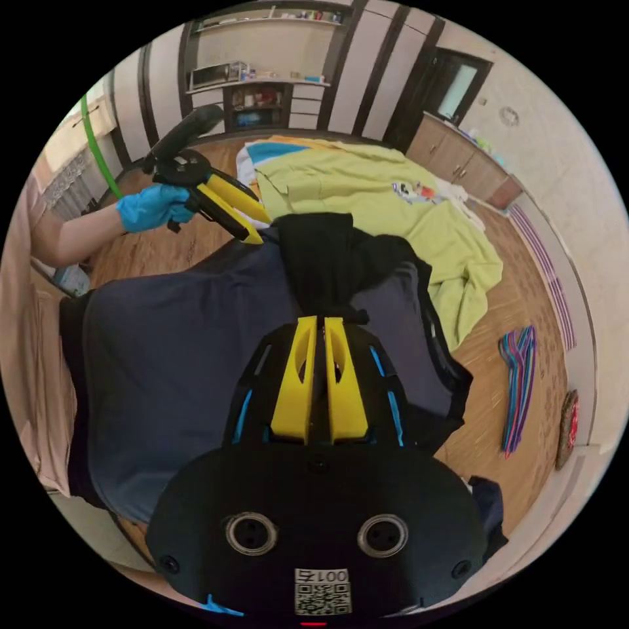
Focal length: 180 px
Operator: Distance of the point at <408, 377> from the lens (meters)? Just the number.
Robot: 0.296
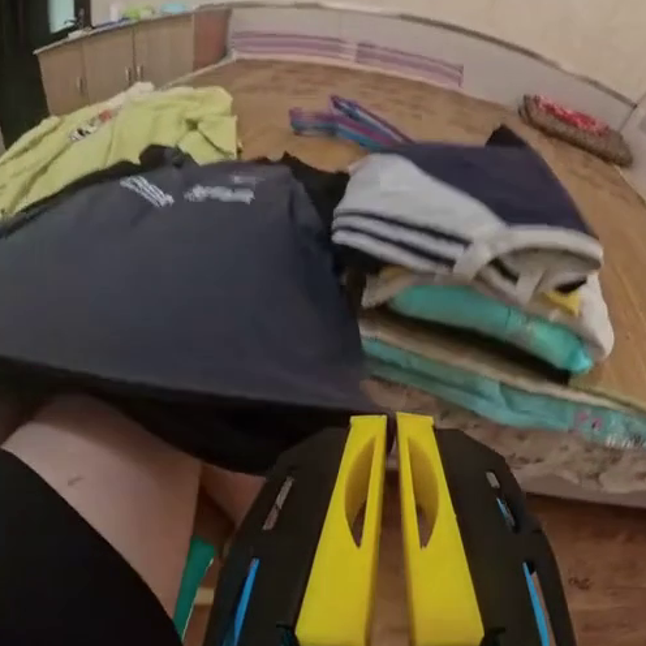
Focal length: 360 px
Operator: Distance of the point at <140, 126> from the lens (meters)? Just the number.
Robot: 0.793
